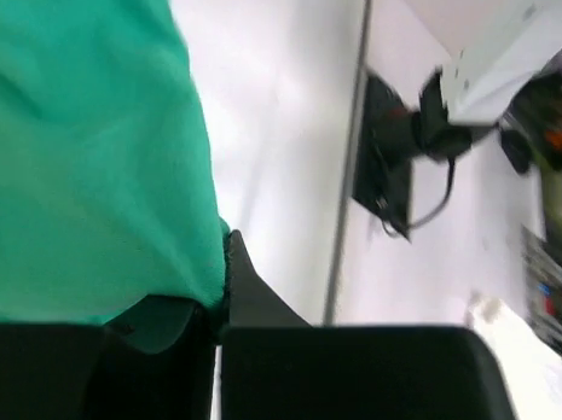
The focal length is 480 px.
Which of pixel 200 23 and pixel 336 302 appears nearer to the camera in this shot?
pixel 200 23

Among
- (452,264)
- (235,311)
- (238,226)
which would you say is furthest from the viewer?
(452,264)

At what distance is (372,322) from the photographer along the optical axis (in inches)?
21.49

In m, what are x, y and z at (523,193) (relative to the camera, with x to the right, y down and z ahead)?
(0.476, -0.033, 0.970)

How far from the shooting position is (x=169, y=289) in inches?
3.79

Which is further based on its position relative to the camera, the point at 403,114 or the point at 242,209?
the point at 403,114

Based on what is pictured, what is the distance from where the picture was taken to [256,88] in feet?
1.613

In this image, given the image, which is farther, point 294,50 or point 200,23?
point 294,50

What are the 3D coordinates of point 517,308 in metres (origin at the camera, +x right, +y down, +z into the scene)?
(0.396, 0.164, 0.836)

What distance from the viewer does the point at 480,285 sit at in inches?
29.79

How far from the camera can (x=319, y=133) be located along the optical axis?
0.553 meters

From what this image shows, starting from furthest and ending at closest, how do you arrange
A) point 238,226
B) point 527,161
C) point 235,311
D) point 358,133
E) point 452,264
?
point 527,161, point 452,264, point 358,133, point 238,226, point 235,311

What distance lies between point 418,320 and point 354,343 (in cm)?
61.6

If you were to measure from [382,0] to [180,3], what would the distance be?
1.281 feet

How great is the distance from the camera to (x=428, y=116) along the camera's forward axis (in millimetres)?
536

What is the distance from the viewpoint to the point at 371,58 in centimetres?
65.9

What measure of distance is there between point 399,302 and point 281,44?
0.337 m

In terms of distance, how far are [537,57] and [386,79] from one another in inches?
11.37

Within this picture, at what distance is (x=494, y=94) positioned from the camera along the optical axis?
0.455 metres

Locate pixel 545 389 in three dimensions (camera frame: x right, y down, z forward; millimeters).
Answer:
(369, 250, 705)

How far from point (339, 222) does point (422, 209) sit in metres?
0.184

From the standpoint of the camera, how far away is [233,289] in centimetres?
9.7

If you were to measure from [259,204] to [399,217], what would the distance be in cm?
23.7
